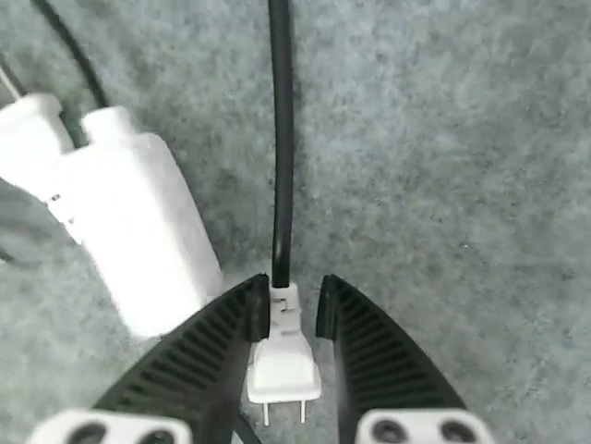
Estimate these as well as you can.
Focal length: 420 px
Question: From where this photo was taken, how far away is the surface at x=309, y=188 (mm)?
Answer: 134 mm

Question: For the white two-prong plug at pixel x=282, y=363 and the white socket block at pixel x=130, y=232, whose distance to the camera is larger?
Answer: the white two-prong plug

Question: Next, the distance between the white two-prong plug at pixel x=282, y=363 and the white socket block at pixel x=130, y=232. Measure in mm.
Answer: 63 mm

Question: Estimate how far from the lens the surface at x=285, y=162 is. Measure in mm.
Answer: 126 mm

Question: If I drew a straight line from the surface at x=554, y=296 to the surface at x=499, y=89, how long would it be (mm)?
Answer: 78 mm

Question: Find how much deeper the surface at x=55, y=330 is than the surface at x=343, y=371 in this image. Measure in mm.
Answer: 42 mm

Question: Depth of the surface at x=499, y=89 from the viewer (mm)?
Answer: 134 mm

